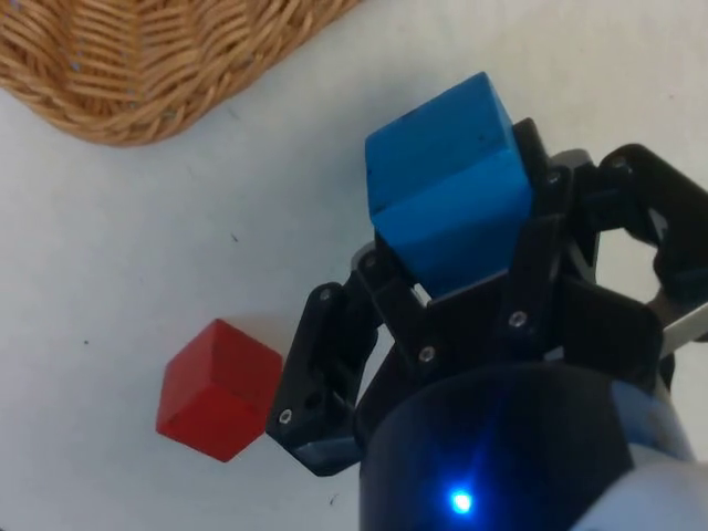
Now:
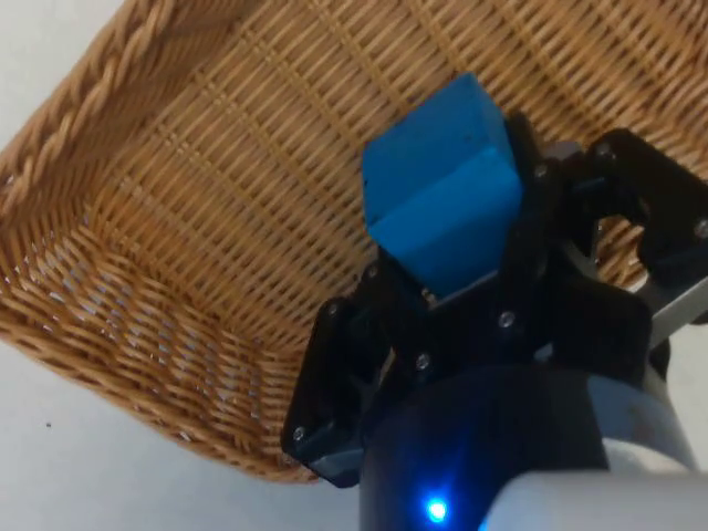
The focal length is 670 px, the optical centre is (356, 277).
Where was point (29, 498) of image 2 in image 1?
out of view
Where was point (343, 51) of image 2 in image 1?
out of view
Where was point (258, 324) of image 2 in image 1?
out of view
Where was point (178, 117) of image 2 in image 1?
out of view
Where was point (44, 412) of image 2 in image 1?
out of view
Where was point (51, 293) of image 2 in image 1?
out of view
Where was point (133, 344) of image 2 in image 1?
out of view
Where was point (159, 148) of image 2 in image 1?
out of view
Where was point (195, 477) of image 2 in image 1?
out of view
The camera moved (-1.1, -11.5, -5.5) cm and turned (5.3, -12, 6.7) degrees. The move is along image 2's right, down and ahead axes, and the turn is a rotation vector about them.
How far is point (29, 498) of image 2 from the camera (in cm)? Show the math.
Match in image 1: out of view, so can't triangulate
Estimated depth ≈ 42.2 cm
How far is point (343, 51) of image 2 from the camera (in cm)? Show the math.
Match in image 1: out of view, so can't triangulate
Estimated depth ≈ 25.3 cm
